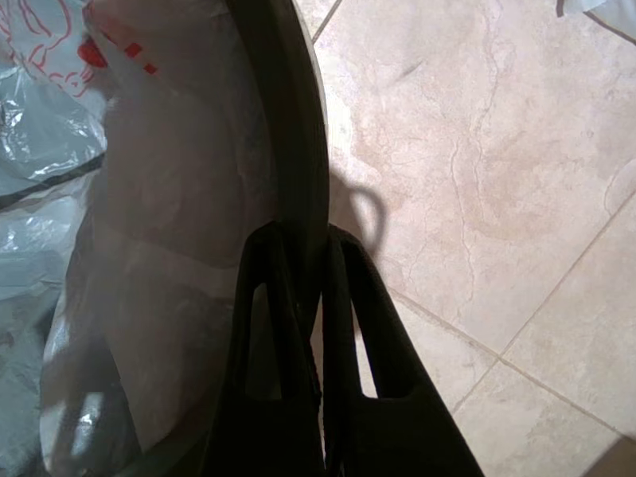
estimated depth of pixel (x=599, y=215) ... 0.481 m
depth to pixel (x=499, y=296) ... 0.485 m
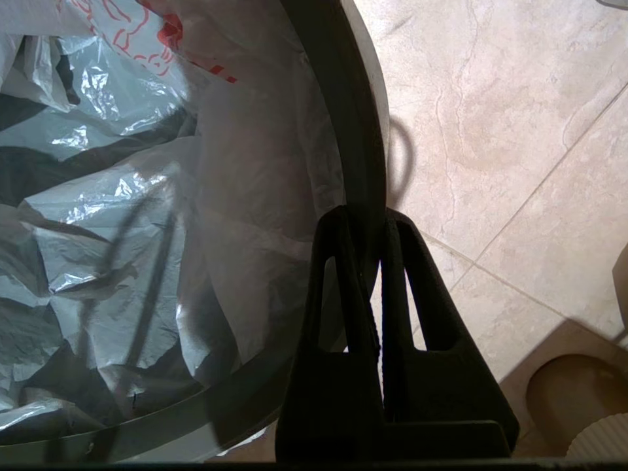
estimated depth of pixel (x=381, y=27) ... 0.368 m
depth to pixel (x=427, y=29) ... 0.373 m
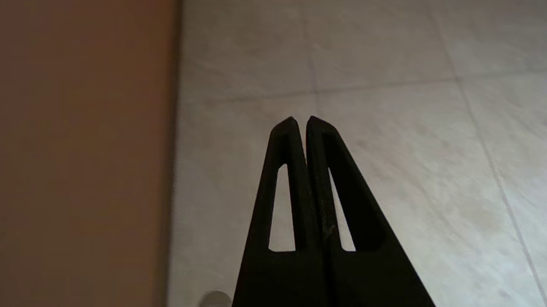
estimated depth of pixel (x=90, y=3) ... 0.543 m
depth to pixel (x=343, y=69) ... 0.929 m
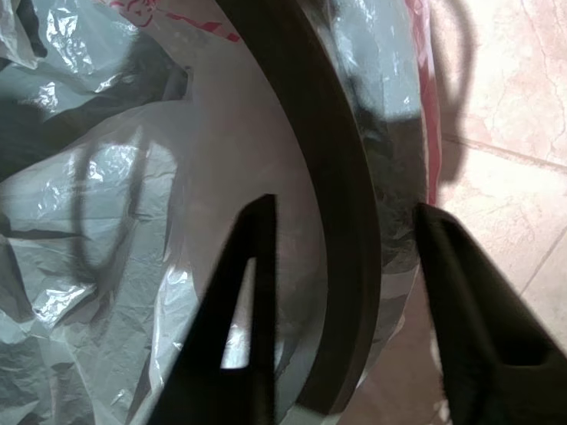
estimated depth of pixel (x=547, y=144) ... 0.427 m
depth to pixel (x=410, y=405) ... 0.612 m
